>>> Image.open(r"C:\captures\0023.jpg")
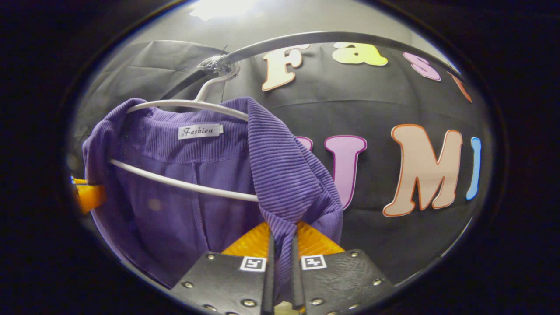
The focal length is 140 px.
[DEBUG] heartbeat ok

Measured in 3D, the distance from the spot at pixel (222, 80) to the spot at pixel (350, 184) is 403 mm.
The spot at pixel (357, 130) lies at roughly 358 mm from the camera.
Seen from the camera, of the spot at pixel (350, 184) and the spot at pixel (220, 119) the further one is the spot at pixel (350, 184).
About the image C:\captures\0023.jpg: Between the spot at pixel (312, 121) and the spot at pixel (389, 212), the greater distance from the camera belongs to the spot at pixel (312, 121).
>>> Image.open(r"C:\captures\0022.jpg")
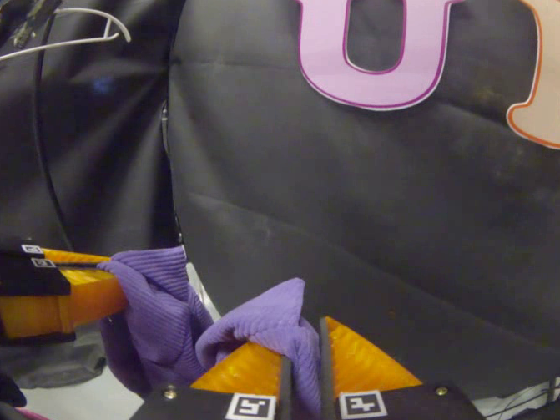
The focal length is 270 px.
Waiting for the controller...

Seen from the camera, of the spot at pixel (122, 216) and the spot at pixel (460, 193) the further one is the spot at pixel (122, 216).
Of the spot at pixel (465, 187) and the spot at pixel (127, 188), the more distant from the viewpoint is the spot at pixel (127, 188).
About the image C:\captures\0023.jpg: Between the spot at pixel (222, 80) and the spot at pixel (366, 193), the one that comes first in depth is the spot at pixel (222, 80).
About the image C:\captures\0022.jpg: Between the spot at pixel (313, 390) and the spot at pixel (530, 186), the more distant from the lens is the spot at pixel (530, 186).
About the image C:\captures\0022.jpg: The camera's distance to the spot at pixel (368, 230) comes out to 453 mm.
